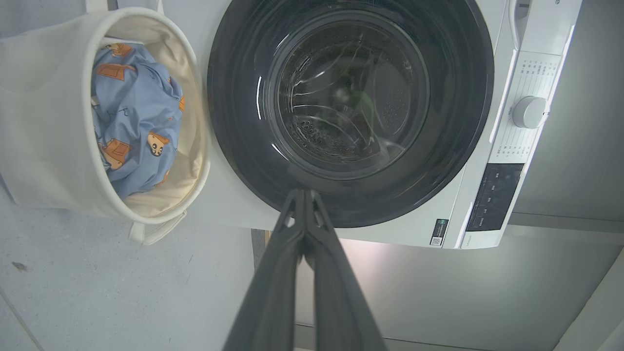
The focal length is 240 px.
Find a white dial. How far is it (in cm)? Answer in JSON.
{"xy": [529, 111], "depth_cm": 41.7}
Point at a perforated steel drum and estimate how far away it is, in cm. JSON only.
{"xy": [341, 126], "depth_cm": 49.4}
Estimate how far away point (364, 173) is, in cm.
48.4
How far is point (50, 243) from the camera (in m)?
0.401
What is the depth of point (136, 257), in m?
0.605
